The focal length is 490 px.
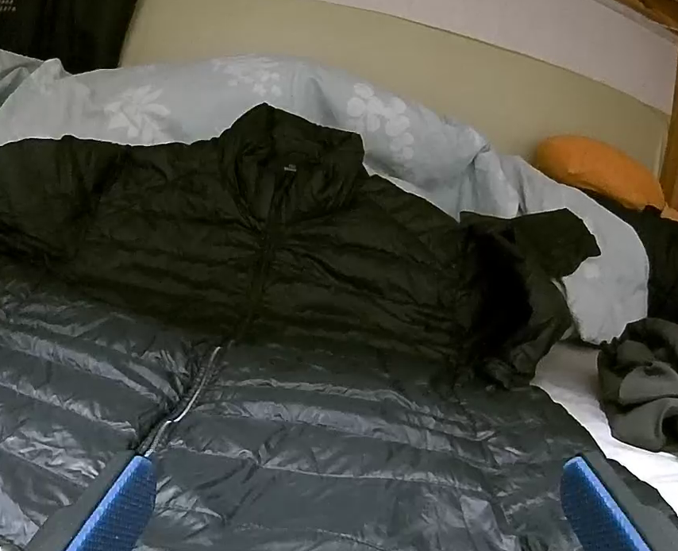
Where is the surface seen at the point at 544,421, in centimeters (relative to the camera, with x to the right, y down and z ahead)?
(16.0, 11.2, 34.3)

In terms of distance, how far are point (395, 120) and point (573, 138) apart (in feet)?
1.922

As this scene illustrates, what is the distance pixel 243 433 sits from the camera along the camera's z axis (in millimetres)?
251

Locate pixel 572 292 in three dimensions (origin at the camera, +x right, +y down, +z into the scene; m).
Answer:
(0.322, 0.020, 0.621)

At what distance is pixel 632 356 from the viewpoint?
1.273 ft

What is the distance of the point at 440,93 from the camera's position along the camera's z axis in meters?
1.099

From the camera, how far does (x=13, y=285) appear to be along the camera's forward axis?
1.189ft

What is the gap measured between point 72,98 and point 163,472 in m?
0.686

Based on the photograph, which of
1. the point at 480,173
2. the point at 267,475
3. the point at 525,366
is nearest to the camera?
the point at 267,475

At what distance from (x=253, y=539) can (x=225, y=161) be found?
467 millimetres

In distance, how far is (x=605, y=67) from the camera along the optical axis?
1104 millimetres

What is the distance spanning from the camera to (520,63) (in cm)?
109.3

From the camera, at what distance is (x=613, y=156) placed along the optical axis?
1008mm

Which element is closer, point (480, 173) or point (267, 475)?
point (267, 475)

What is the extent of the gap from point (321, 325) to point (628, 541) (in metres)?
0.427

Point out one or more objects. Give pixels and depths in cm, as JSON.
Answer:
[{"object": "black puffer jacket", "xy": [233, 246], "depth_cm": 53.2}]

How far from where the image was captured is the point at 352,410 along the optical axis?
30.2 cm
